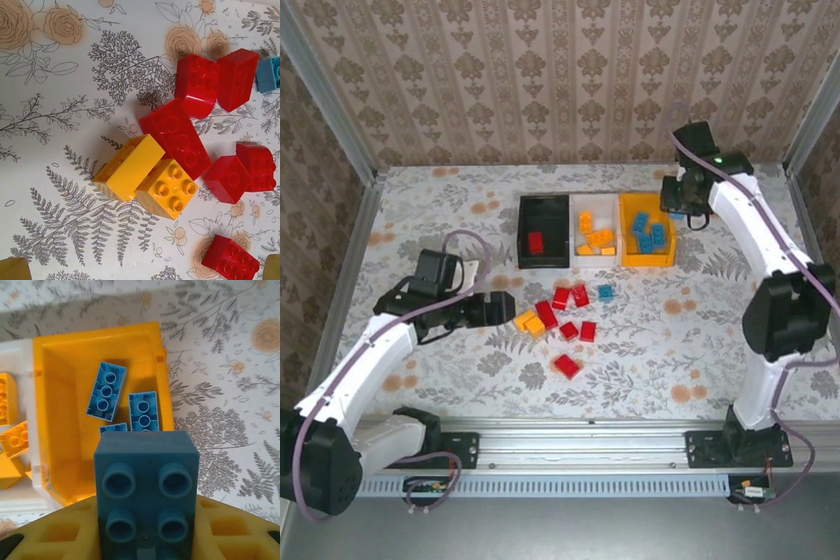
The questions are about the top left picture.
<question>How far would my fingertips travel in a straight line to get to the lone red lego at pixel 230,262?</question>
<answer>~176 mm</answer>
